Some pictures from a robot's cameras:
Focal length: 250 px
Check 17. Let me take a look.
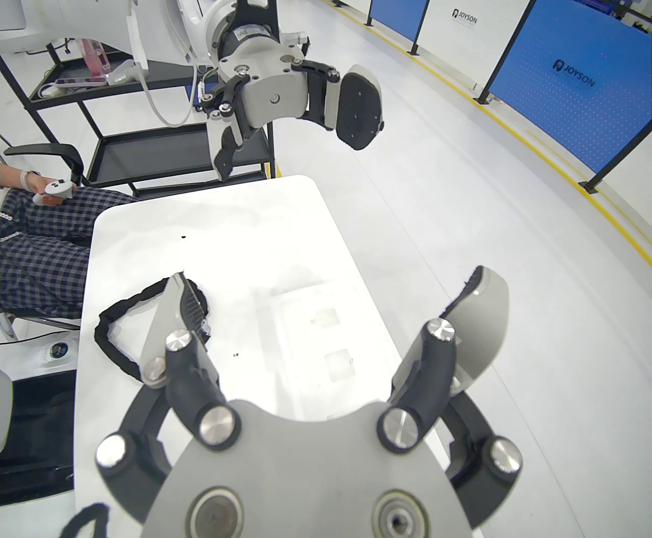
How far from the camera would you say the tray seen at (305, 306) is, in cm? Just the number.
49.4
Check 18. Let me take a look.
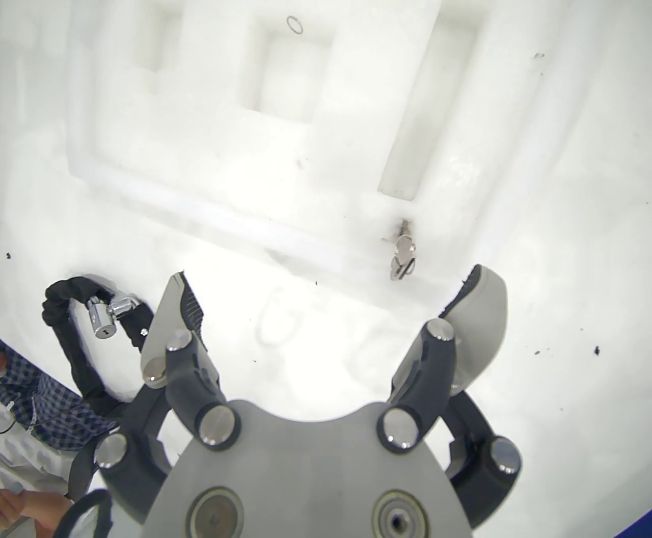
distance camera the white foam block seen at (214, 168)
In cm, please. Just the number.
16.1
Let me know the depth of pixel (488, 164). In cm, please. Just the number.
12.0
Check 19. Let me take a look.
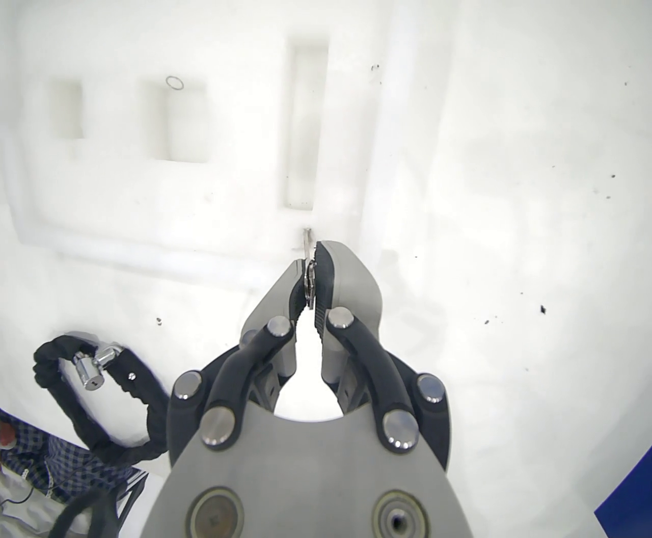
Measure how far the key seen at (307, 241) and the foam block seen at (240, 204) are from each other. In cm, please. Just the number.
5.2
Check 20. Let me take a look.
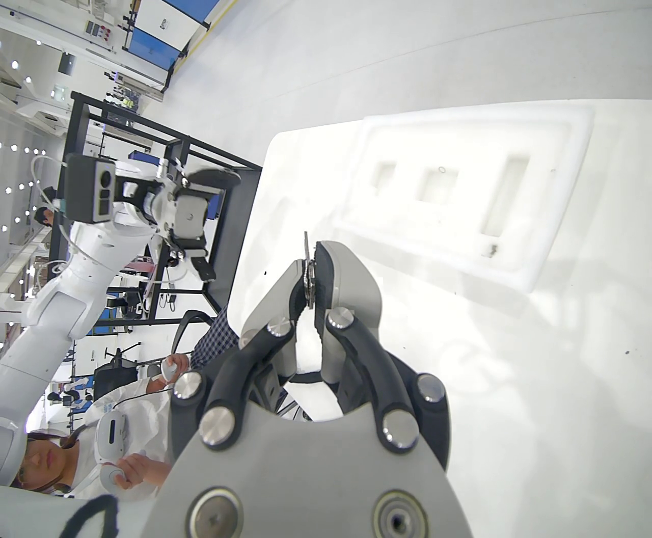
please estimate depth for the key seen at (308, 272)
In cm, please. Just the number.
11.3
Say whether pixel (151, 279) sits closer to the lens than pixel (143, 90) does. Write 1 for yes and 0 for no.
1
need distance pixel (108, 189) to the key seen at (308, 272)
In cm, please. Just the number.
26.7
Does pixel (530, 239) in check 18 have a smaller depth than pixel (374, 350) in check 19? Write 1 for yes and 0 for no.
0
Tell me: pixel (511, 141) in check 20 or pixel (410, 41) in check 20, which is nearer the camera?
pixel (511, 141) in check 20
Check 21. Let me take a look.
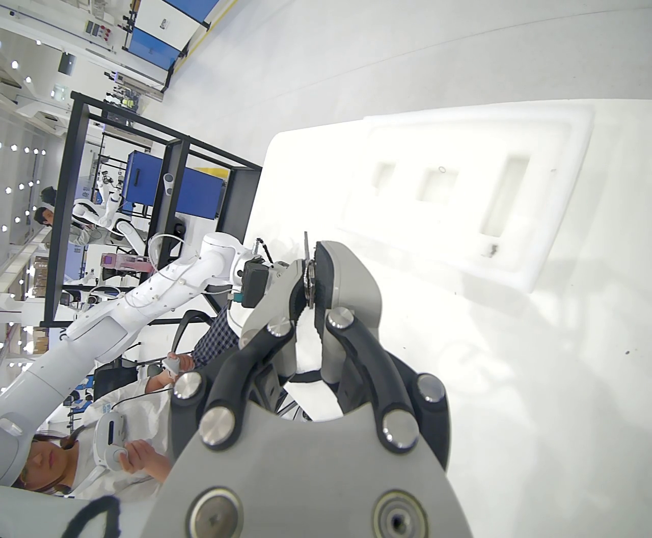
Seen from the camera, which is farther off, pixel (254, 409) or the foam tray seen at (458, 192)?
foam tray seen at (458, 192)
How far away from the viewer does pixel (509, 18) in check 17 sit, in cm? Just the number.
201.0
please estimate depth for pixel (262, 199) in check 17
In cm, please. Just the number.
67.2
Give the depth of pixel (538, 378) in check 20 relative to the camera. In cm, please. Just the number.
25.6
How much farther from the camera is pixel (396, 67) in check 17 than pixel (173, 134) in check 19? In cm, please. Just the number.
264.1
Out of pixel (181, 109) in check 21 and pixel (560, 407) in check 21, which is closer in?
pixel (560, 407) in check 21
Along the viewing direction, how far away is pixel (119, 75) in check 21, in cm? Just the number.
428.2
